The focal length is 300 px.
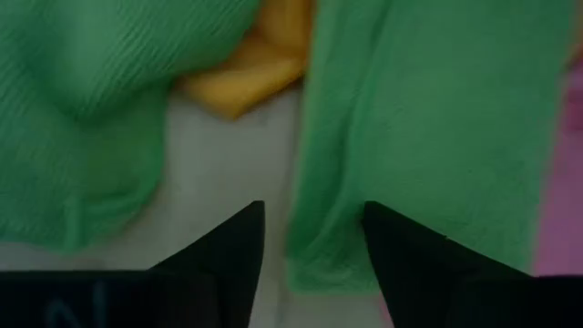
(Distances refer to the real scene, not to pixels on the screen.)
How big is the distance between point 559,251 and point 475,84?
0.094 meters

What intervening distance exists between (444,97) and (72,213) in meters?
0.139

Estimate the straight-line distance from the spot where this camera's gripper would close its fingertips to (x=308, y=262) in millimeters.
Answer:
18

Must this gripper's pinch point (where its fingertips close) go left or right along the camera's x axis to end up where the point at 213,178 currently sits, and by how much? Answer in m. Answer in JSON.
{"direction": "left", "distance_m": 0.043}

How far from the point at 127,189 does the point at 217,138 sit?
0.039 meters

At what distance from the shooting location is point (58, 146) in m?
0.094

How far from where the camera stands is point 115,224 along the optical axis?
0.110 metres

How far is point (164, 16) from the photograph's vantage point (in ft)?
0.308

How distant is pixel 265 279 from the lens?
121 mm

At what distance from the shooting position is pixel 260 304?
0.393 feet

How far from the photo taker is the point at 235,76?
11.9 centimetres

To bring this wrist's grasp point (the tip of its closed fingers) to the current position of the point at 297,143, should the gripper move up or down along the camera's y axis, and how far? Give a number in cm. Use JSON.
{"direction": "up", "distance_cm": 2.9}

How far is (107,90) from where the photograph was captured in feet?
0.332

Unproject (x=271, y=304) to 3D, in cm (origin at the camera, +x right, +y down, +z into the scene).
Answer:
(-0.9, 5.7, 12.1)

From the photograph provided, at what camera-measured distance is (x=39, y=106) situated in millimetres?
91

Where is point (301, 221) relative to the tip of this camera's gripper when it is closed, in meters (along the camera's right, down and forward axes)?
(-0.007, 0.002, 0.000)

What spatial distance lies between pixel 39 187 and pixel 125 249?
0.120 ft

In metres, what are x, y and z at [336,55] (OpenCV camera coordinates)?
(0.015, -0.040, 0.106)

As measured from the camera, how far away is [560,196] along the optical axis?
0.141m

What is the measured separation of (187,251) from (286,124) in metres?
0.076

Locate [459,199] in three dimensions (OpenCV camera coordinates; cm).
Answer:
(6.4, 1.3, 11.4)

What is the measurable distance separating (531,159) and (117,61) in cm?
15.8
